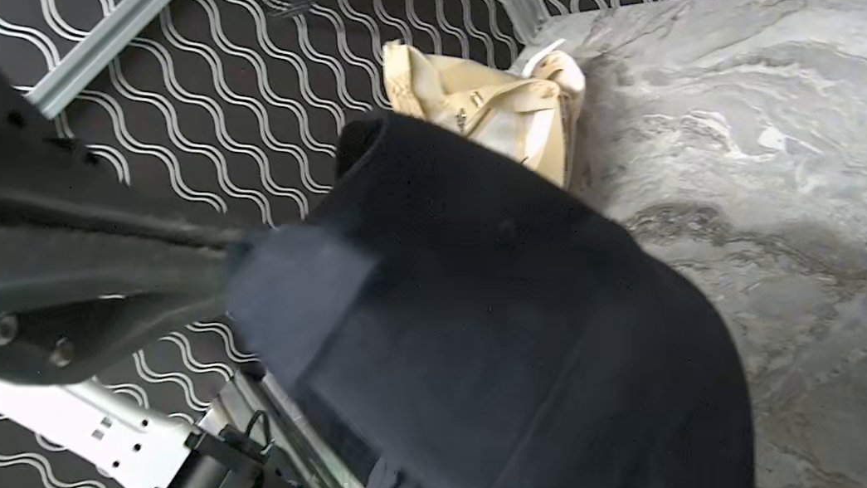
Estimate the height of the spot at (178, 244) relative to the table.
35.4 cm
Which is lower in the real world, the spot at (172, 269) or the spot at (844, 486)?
the spot at (844, 486)
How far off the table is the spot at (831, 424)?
0.0 cm
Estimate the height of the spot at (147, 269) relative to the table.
35.5 cm
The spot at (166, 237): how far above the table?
35.6 cm
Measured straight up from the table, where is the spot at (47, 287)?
36.7 cm
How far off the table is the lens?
39.2 cm
